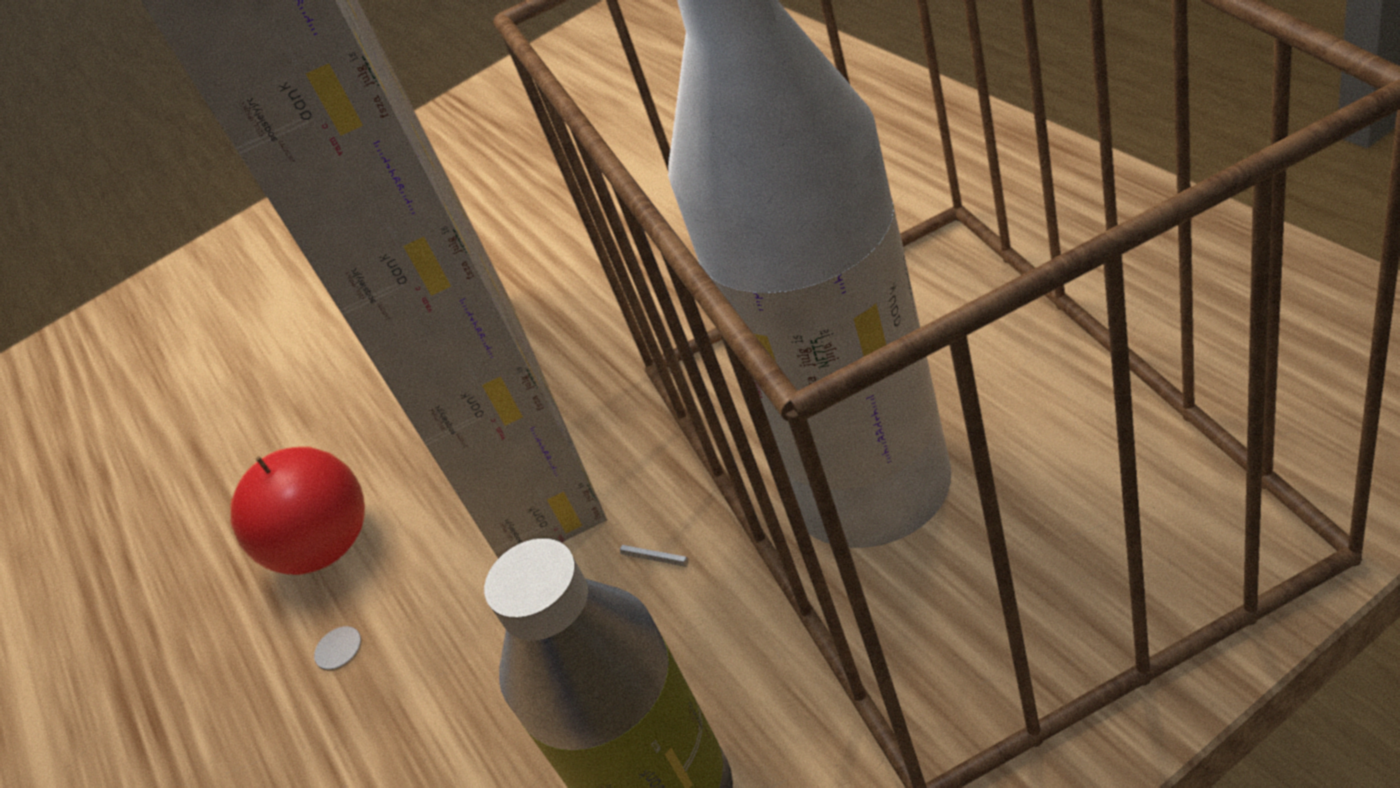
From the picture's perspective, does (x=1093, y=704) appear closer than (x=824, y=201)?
No

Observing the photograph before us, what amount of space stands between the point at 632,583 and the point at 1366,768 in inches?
32.76

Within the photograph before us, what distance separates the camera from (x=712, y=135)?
418 millimetres

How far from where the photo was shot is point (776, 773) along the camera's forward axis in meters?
0.482

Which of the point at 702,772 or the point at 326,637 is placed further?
the point at 326,637

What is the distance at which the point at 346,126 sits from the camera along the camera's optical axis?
441 millimetres

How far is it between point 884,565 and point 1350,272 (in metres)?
0.260

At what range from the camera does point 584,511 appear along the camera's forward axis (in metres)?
0.591

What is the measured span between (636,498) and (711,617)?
0.281 feet

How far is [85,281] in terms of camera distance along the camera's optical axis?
2352mm

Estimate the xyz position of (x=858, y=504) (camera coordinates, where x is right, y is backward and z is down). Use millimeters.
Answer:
(66, -526, 46)

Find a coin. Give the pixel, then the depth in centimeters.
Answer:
(338, 648), 58.9 centimeters

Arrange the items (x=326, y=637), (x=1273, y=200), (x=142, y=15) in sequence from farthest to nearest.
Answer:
(x=142, y=15) → (x=326, y=637) → (x=1273, y=200)

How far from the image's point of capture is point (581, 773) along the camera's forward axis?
1.397 ft

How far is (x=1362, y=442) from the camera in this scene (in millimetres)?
430

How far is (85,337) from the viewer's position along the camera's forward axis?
33.81 inches

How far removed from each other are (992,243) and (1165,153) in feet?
3.991

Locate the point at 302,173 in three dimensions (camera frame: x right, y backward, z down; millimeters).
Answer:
(-141, -446, -78)
